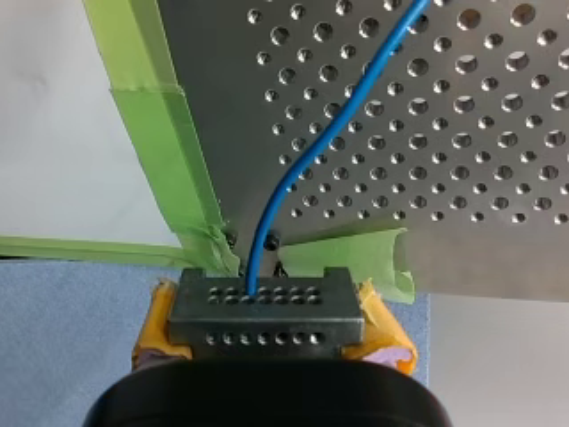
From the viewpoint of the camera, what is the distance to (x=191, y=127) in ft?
0.99

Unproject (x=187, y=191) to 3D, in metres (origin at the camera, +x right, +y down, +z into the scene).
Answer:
(-0.062, -0.014, 0.339)

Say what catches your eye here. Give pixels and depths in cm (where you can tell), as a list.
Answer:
- blue mat (9,347): 49.1 cm
- blue cable (294,169)
- bench (500,178): 28.2 cm

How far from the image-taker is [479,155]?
0.28 metres

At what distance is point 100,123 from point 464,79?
7.97 inches

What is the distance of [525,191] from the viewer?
0.28 meters

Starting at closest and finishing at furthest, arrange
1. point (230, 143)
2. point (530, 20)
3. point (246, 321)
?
point (246, 321) < point (530, 20) < point (230, 143)

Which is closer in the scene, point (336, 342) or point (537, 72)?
point (336, 342)

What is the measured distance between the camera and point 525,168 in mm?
273

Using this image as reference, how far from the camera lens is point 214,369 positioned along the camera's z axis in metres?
0.09

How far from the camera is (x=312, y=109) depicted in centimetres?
27.6

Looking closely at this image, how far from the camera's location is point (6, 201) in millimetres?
395

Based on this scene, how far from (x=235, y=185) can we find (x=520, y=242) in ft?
0.54

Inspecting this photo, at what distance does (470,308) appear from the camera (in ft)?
1.54

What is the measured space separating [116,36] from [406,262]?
213 mm

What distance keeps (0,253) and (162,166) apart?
0.707 ft

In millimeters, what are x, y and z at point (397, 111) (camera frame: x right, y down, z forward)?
(55, -50, 267)
